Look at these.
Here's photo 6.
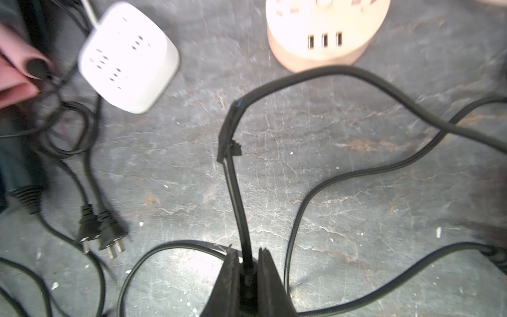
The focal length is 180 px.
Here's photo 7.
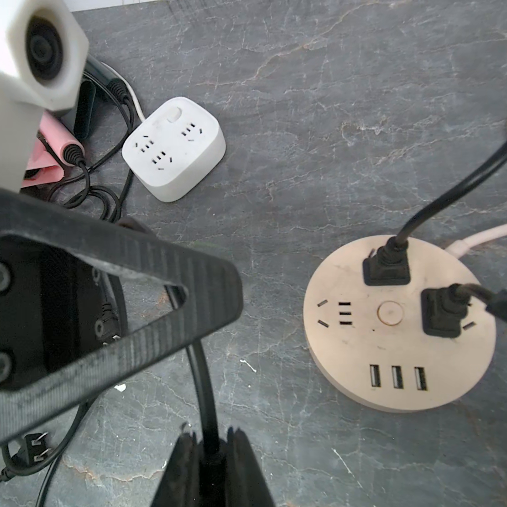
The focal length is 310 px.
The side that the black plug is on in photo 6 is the left.
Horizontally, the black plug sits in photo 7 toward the right.
